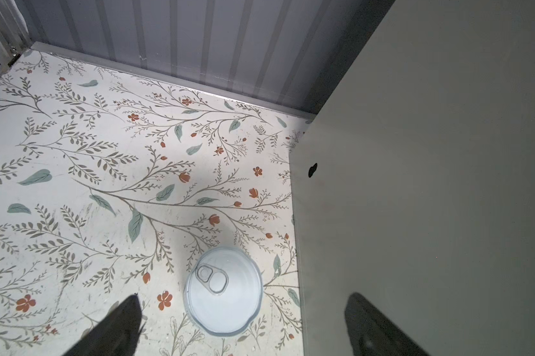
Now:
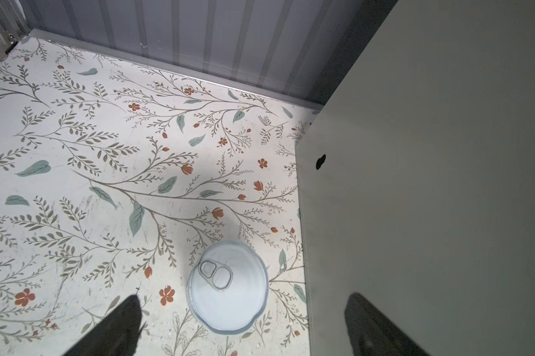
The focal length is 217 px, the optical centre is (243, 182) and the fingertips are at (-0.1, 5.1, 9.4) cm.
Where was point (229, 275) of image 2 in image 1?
[225, 279]
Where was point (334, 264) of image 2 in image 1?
[327, 268]
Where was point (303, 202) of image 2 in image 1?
[296, 208]
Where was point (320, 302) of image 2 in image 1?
[315, 305]
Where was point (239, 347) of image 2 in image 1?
[235, 351]
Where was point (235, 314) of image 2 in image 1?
[231, 317]
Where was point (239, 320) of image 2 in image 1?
[235, 322]
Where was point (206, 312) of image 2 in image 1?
[203, 315]
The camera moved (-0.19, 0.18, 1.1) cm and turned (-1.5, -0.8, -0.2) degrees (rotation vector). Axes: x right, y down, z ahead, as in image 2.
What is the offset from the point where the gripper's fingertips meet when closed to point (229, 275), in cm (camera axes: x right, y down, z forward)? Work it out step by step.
Match in image 1: (225, 279)
Lens distortion: small
Without the rotation = (225, 279) rotated by (1.5, 0.8, 0.2) degrees = (228, 272)
Shift in y = 272 - 275 = -3 px, too small to triangulate
Depth by eye: about 20.1 cm
Right of the camera: about -1.3 cm
Down from the camera: about 8.0 cm
From the fingertips = (right, down, depth) - fingertips = (-1.3, 8.0, 20.1) - (-0.1, 5.1, 9.4) = (-1.2, 2.9, 10.7) cm
Between the fingers? no
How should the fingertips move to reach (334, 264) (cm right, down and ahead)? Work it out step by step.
Match in image 1: (327, 268)
Lens distortion: small
Without the rotation = (327, 268) rotated by (1.5, 0.8, 0.2) degrees = (329, 262)
Shift in x = 329 - 334 = -5 px, too small to triangulate
Depth by eye: about 22.6 cm
Right of the camera: about 9.6 cm
Down from the camera: about 8.0 cm
From the fingertips = (right, down, depth) - fingertips = (9.6, 8.0, 22.6) - (-0.1, 5.1, 9.4) = (9.7, 2.9, 13.2) cm
Between the fingers? no
